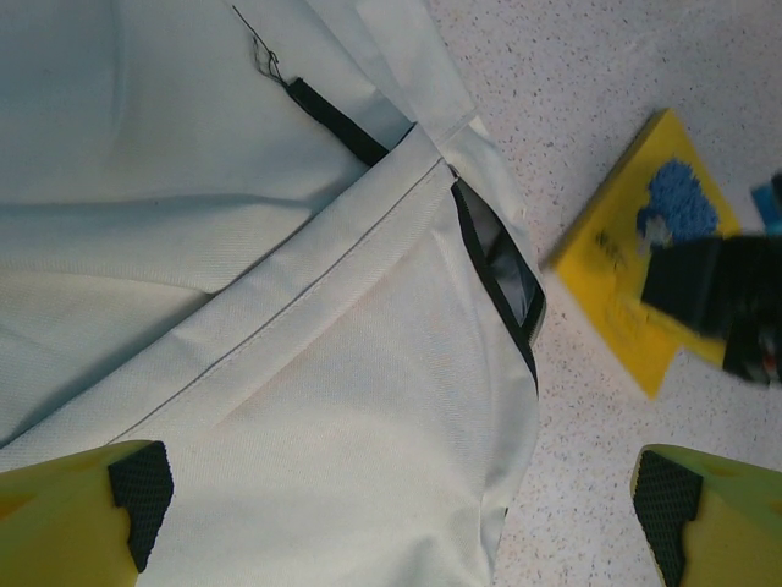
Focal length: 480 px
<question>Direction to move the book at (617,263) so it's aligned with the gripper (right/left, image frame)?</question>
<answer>left</answer>
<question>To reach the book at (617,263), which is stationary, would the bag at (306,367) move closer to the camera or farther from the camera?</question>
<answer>farther</answer>
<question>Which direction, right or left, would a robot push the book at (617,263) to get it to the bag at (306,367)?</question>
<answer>left</answer>
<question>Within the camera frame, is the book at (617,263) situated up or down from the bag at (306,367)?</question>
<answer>up</answer>
